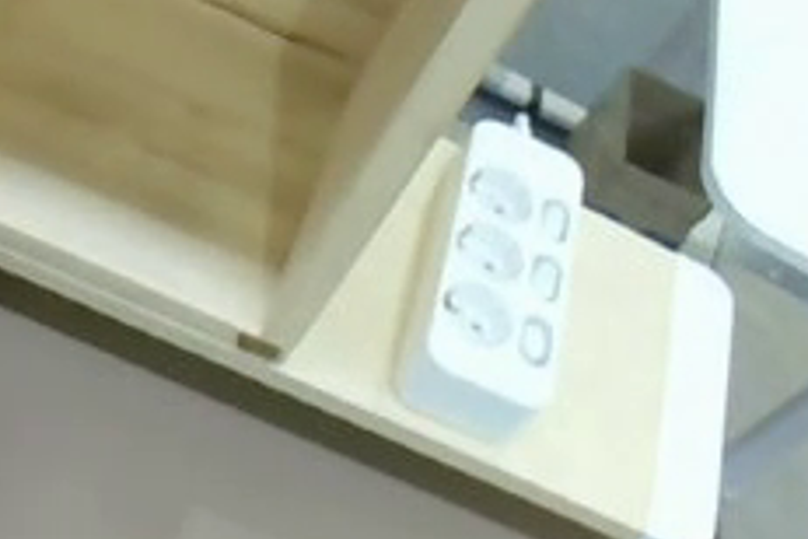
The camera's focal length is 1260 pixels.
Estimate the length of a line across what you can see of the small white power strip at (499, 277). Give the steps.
True size ≈ 7.6 cm
Edge pixels: (427, 259), (567, 294)
Size in pixels = √((567 − 427)² + (294 − 259)²) = 144 px
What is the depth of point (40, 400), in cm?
61.0
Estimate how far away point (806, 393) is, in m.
1.18
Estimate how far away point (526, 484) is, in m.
0.62
